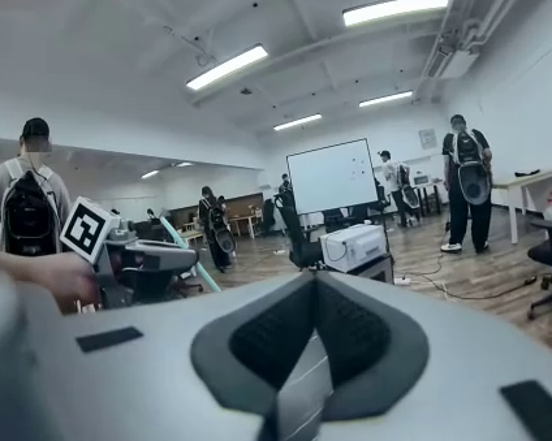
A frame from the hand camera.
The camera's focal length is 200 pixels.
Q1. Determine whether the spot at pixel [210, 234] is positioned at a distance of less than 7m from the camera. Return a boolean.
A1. True

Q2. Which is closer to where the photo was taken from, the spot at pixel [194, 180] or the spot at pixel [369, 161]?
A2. The spot at pixel [369, 161].

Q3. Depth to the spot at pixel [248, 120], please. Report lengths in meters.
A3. 4.90m.

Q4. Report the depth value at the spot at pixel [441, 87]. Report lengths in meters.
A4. 3.07m.

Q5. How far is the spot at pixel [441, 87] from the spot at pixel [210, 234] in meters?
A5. 6.37m.

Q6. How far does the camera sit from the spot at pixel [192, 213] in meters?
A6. 5.59m.

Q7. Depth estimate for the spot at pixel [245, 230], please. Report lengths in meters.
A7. 5.69m.

